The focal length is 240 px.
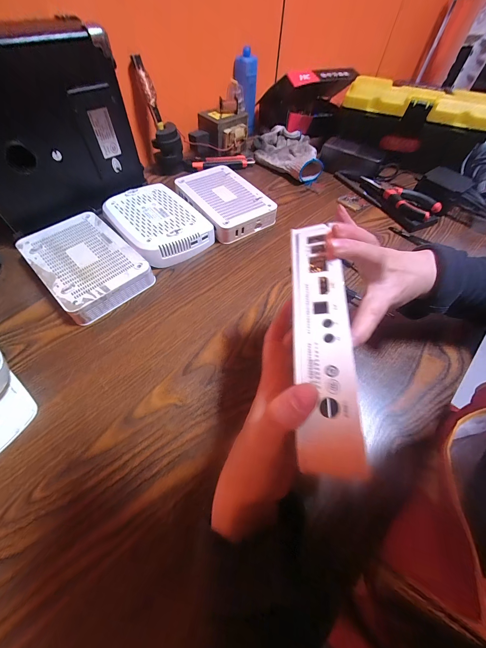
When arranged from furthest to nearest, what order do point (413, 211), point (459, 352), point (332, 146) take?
point (332, 146) → point (413, 211) → point (459, 352)

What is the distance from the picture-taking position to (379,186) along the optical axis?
0.474 meters

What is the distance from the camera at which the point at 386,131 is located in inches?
19.98

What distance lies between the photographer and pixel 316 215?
476 mm

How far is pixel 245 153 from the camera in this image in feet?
1.886

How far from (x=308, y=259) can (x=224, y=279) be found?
208 mm

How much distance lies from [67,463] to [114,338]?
0.138 meters

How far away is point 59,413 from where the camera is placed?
0.259m

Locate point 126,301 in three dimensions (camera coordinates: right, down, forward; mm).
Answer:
(-163, -32, 342)

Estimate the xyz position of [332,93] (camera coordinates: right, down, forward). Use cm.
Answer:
(21.7, -56.0, 59.5)

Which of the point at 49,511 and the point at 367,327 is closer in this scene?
the point at 367,327

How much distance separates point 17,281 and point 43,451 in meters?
0.259

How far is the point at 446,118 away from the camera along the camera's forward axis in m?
0.456

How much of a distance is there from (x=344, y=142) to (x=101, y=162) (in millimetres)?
469

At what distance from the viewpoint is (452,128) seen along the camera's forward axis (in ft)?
1.529

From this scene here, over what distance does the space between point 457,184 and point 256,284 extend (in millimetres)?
433

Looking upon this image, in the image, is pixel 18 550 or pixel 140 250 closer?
pixel 18 550

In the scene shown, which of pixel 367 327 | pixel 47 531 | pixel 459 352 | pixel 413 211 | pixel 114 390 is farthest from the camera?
pixel 413 211

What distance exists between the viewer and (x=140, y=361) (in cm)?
29.7

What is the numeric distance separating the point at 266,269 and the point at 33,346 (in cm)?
32.8

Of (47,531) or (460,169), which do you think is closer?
(47,531)

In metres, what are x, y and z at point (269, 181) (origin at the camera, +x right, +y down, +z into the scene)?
(0.056, -0.308, 0.528)

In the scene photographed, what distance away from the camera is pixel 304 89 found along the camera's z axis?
53.1cm
